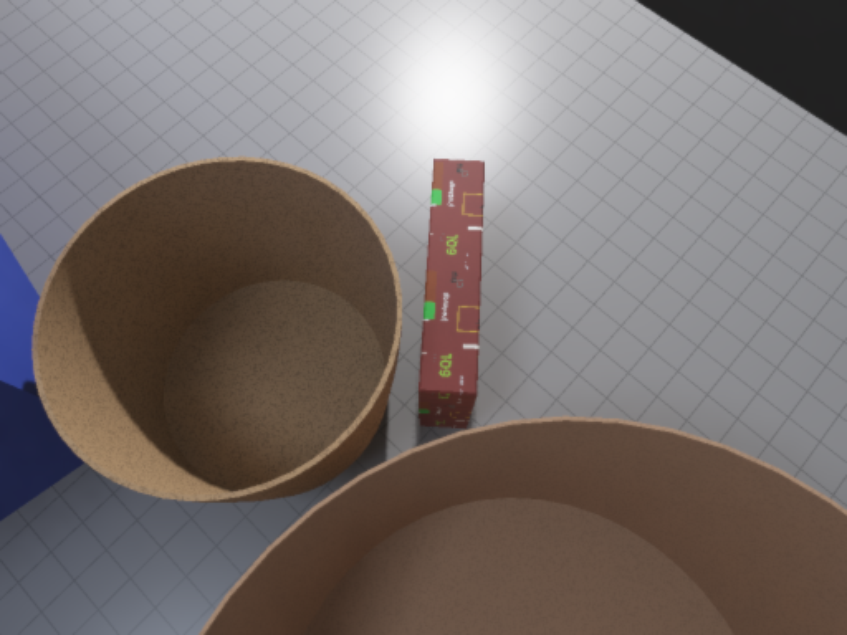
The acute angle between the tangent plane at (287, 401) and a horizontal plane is 0 degrees.
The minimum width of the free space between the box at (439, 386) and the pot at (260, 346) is 0.9 centimeters.
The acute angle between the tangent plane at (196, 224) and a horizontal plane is 85 degrees.
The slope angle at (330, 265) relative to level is 83 degrees.
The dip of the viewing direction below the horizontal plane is 69 degrees.
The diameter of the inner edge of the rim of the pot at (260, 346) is 12.8 centimeters.
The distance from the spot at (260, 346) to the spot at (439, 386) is 11.7 centimeters.
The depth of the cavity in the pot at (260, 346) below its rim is 9.5 centimeters.
